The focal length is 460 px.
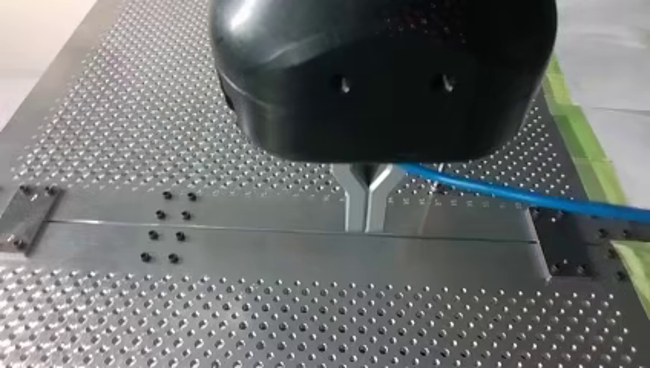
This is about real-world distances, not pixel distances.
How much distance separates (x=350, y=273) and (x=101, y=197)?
318 millimetres

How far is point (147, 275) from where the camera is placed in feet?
1.653

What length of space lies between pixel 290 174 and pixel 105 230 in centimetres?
23.0

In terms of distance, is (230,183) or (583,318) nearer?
(583,318)

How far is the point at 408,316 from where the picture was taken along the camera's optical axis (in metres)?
0.481

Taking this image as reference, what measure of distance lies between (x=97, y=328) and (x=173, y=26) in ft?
1.879

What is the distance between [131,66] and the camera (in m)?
0.749

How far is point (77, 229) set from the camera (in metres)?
0.540

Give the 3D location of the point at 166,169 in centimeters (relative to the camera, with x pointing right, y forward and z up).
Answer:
(-21.3, 60.6, 3.8)

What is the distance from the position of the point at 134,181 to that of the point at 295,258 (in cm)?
23.6

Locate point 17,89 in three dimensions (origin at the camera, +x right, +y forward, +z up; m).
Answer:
(-0.479, 0.714, 0.167)

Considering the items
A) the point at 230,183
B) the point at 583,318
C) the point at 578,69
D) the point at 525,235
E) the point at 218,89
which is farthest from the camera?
the point at 578,69

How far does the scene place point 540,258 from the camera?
535mm

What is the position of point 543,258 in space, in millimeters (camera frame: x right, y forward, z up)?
(242, 531, -68)

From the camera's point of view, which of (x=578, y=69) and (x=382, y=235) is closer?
(x=382, y=235)

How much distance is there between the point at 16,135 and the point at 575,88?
2.752 feet

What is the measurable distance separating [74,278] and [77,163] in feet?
0.588

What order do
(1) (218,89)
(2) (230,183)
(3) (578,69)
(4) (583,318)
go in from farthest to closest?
(3) (578,69) > (1) (218,89) > (2) (230,183) > (4) (583,318)

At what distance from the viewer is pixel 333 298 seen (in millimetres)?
492

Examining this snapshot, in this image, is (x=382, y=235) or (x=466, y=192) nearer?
(x=382, y=235)

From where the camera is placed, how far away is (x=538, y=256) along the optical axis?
537 mm

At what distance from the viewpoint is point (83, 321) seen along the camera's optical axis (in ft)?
1.543

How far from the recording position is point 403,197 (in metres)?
0.590
